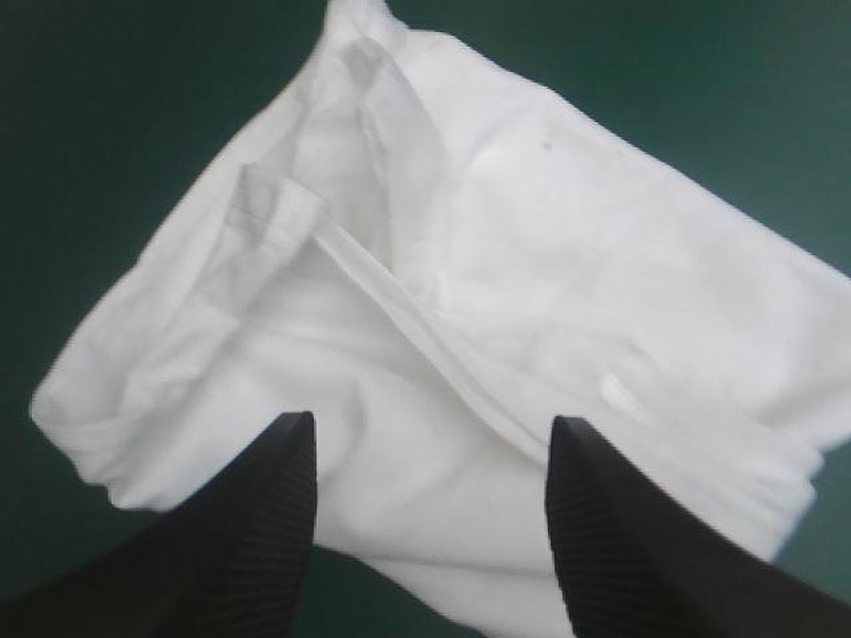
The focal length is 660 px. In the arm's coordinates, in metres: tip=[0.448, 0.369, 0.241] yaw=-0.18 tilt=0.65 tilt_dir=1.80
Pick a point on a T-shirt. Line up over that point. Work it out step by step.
T-shirt: at (532, 306)
Going straight down, the gripper lands at: (525, 452)
Gap right in the image ≈ 0.004 m
Gap up in the image ≈ 0.055 m
Image right, in the arm's axes = (cos(yaw), sin(yaw)) = (cos(-0.18), sin(-0.18)) = (0.984, -0.179)
Image up, in the arm's axes = (-sin(yaw), cos(yaw)) = (0.179, 0.984)
Move = gap right × image right + gap up × image up = 0.004 × (0.984, -0.179) + 0.055 × (0.179, 0.984) = (0.014, 0.053) m
Target = tip + move = (0.448, 0.369) + (0.014, 0.053) = (0.462, 0.422) m
Distance to move = √(0.014² + 0.053²) = 0.055 m
Already lined up (within 0.02 m)? 0.055 ≥ 0.02, so no
